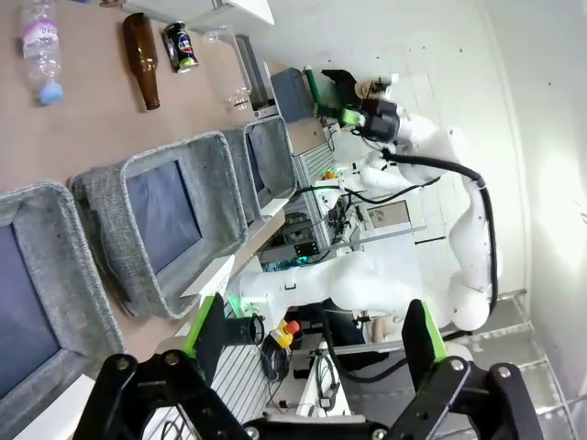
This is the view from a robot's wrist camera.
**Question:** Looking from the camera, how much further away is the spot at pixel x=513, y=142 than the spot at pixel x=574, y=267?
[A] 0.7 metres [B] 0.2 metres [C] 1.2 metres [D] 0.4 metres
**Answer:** A

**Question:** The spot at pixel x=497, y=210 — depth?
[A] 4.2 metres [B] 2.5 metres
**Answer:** B

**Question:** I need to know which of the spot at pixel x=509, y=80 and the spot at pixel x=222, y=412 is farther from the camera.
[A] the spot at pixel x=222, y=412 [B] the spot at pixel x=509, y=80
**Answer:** B

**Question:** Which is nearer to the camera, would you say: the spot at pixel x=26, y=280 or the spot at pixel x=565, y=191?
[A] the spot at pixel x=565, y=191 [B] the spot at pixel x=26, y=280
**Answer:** B

